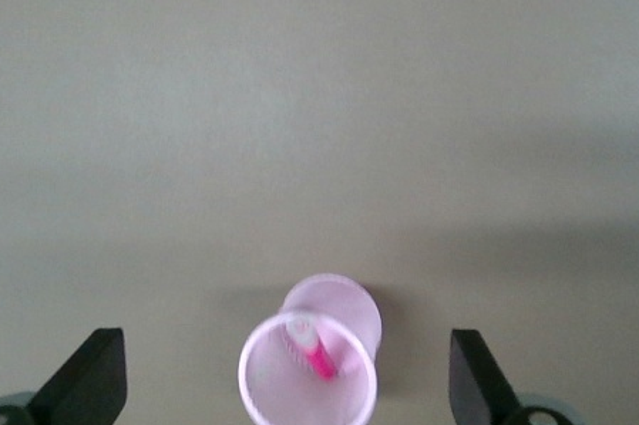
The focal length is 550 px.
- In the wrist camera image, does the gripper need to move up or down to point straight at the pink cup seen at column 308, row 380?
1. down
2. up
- 1
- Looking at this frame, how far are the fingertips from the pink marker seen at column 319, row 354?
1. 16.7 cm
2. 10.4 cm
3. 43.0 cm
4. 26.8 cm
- 4
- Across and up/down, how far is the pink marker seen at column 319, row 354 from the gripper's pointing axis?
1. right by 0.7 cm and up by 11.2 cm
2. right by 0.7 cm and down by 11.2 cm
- 2
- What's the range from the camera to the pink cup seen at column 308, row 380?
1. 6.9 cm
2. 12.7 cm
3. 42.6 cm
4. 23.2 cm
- 3
